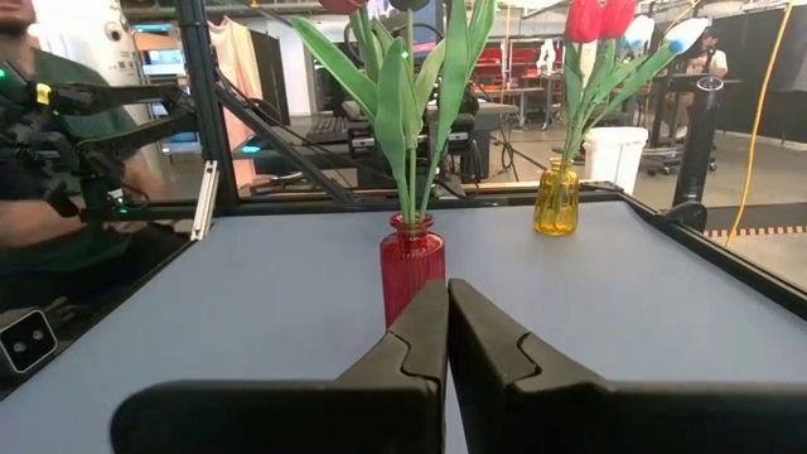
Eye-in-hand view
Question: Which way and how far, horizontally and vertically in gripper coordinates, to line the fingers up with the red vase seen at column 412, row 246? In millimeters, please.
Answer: Left by 8 mm, down by 63 mm

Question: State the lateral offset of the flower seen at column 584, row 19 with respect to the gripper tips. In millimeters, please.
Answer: Right by 171 mm

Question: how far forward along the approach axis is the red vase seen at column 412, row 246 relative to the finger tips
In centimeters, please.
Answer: 18.5 cm

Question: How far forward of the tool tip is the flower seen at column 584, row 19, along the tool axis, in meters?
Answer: 0.376 m

